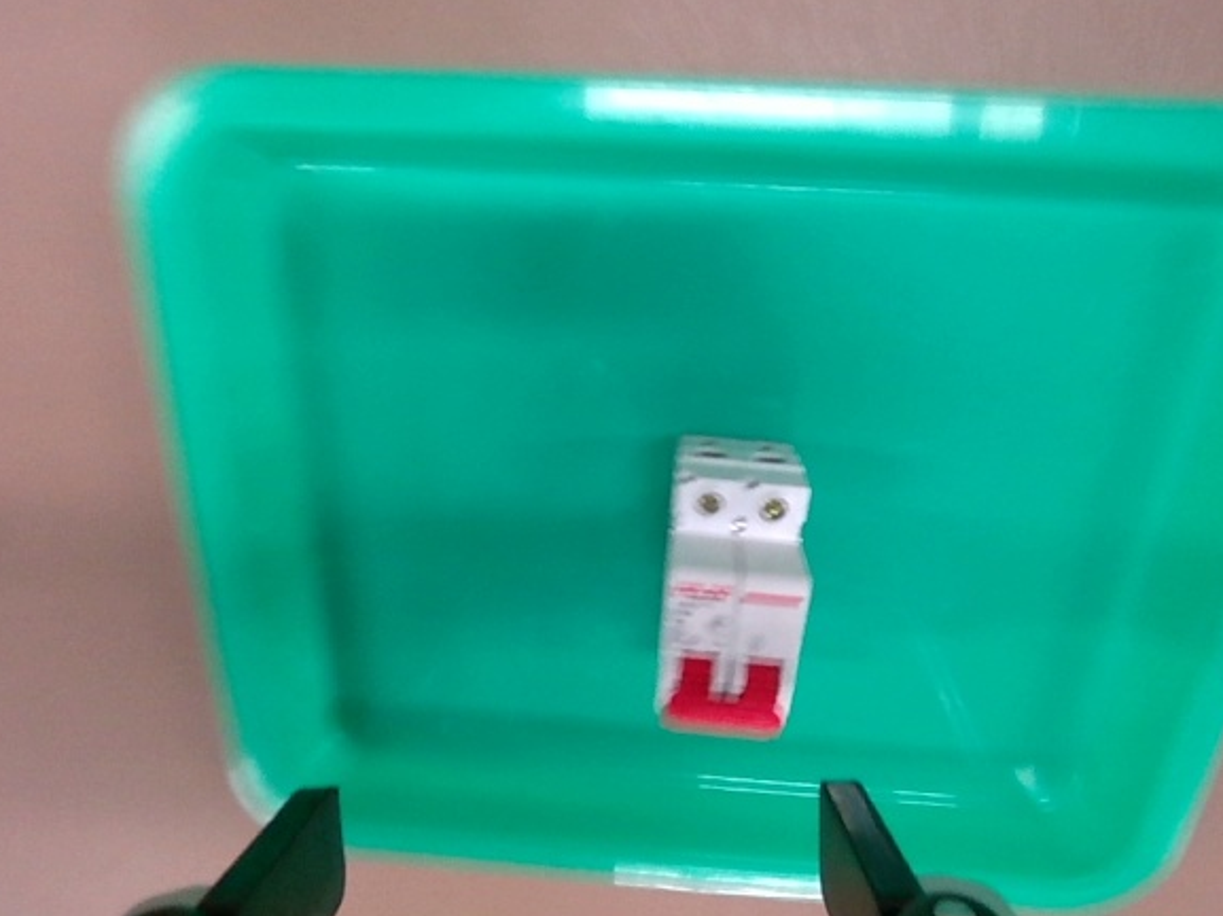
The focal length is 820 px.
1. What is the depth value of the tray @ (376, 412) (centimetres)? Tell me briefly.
Measured from the camera, the tray @ (376, 412) is 26.9 centimetres away.
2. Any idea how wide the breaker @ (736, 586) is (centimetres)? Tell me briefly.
Side to side, the width of the breaker @ (736, 586) is about 3.8 centimetres.
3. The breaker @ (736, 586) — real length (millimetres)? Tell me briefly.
In real life, the breaker @ (736, 586) is about 89 millimetres long.
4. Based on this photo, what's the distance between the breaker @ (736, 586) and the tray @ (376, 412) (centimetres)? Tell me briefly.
The actual distance between the breaker @ (736, 586) and the tray @ (376, 412) is close to 13.4 centimetres.
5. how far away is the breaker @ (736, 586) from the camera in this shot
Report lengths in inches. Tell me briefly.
The depth of the breaker @ (736, 586) is 8.4 inches.
